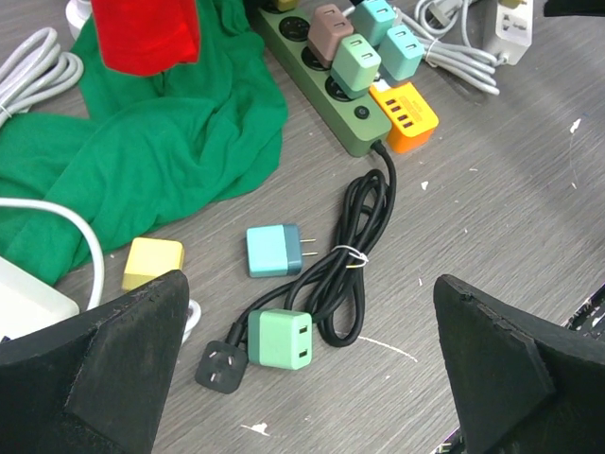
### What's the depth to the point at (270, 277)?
14 inches.

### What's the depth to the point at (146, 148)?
14 inches.

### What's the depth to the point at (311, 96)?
17 inches.

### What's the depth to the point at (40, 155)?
14 inches.

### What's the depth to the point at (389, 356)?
14 inches.

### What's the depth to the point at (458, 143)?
18 inches.

